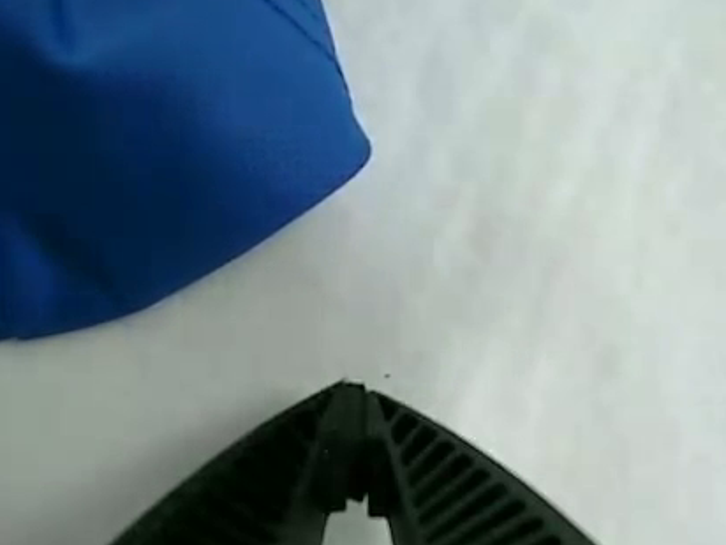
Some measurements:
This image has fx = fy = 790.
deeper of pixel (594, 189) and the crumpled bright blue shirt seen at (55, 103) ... pixel (594, 189)
